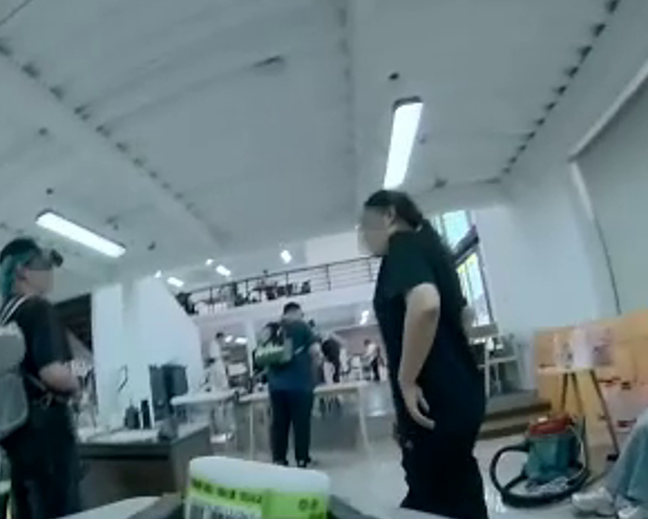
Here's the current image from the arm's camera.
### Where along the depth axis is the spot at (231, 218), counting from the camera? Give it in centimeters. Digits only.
406.9

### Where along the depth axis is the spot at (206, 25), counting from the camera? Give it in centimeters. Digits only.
173.8

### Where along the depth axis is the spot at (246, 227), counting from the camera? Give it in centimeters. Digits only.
440.5

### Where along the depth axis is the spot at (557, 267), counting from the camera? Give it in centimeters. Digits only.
346.4

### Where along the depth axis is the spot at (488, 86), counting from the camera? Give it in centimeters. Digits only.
266.1

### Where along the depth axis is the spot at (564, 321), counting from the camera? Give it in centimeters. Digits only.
339.5

